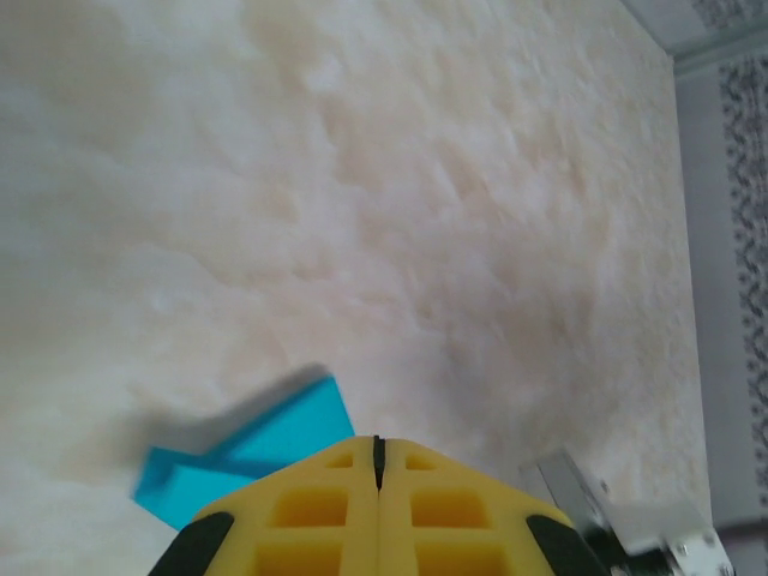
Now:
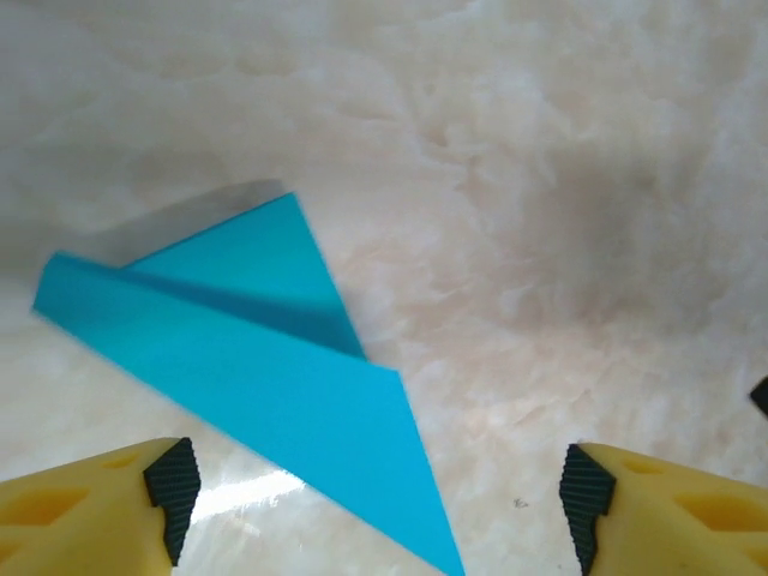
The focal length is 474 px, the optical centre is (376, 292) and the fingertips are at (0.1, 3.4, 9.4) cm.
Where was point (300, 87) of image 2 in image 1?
[337, 286]
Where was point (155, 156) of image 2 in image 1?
[236, 351]
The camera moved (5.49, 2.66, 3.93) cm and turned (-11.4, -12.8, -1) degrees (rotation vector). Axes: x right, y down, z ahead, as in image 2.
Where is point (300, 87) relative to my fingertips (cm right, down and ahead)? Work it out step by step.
Same point in image 1: (337, 286)
Lens distortion: small
With the camera's turn undone = (337, 286) rotated by (11.4, 12.8, 1) degrees = (445, 190)
Shift in x = 445 - 300 = 145 px
Pixels from centre = 445 - 376 = 69 px
Depth = (focal length * move right - pixels from centre * move ahead) / shift = (474 * 5.49 - 69 * 3.93) / 145 = (2602.26 - 271.17) / 145 = 2331.09 / 145 = 16.1 cm
Right of the camera = (x - centre x) * depth / focal length = (300 - 376) * 16.1 / 474 = -2.6 cm
Down from the camera = (y - centre y) * depth / focal length = (87 - 292) * 16.1 / 474 = -7.0 cm
From the fingertips = (right, down, depth) - fingertips = (-2.6, -7.0, 16.1) - (0.1, 3.4, 9.4) = (-2.7, -10.4, 6.7) cm
If I closed now, would that point be between the fingertips? no
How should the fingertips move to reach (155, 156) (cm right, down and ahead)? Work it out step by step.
Same point in image 1: (236, 351)
Lens distortion: small
With the camera's turn undone = (236, 351) rotated by (11.4, 12.8, 1) degrees = (346, 254)
Shift in x = 346 - 155 = 191 px
Pixels from centre = 346 - 376 = -30 px
Depth = (focal length * move right - pixels from centre * move ahead) / shift = (474 * 5.49 - (-30) * 3.93) / 191 = (2602.26 - (-117.9)) / 191 = 2720.16 / 191 = 14.2 cm
Right of the camera = (x - centre x) * depth / focal length = (155 - 376) * 14.2 / 474 = -6.6 cm
Down from the camera = (y - centre y) * depth / focal length = (156 - 292) * 14.2 / 474 = -4.1 cm
From the fingertips = (right, down, depth) - fingertips = (-6.6, -4.1, 14.2) - (0.1, 3.4, 9.4) = (-6.7, -7.5, 4.8) cm
If I closed now, would that point be between the fingertips? no
